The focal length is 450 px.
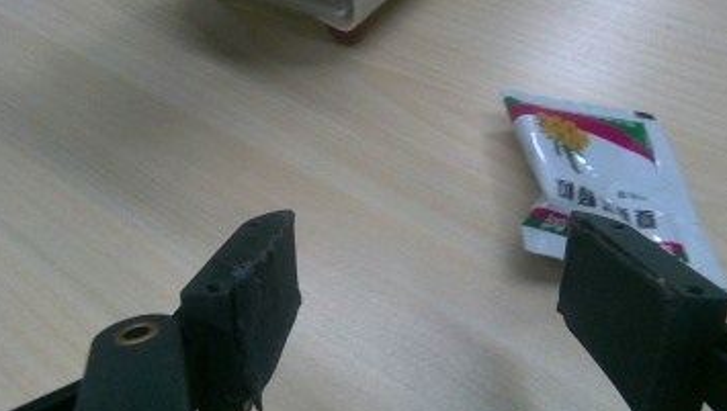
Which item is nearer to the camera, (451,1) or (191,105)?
(191,105)

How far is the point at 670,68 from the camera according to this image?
202 millimetres

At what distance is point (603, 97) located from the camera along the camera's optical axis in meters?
0.191

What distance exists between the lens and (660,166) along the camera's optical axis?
0.539ft

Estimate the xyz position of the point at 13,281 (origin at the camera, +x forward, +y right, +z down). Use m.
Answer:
(0.148, -0.113, 0.025)

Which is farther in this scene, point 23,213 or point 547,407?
point 23,213

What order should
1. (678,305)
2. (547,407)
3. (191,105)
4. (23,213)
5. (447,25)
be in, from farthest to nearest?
(447,25)
(191,105)
(23,213)
(547,407)
(678,305)

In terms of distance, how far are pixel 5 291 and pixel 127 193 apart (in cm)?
4.7

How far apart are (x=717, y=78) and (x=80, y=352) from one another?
0.276 m

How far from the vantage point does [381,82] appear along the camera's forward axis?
200 millimetres

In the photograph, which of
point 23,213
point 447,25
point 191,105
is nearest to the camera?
point 23,213

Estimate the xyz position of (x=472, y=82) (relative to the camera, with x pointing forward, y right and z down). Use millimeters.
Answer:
(199, 49, -56)

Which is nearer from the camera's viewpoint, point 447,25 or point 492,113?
point 492,113

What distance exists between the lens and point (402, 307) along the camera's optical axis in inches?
5.45

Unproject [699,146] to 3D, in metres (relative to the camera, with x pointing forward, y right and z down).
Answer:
(0.174, 0.138, -0.024)

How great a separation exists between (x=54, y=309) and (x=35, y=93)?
11.3 cm

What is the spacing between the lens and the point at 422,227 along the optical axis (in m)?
0.155

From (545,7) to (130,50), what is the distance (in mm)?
213

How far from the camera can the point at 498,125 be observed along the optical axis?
183 millimetres

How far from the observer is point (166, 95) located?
20.0 centimetres

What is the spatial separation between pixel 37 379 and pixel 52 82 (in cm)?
13.8

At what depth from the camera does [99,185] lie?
171mm

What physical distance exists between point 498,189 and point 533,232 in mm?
32
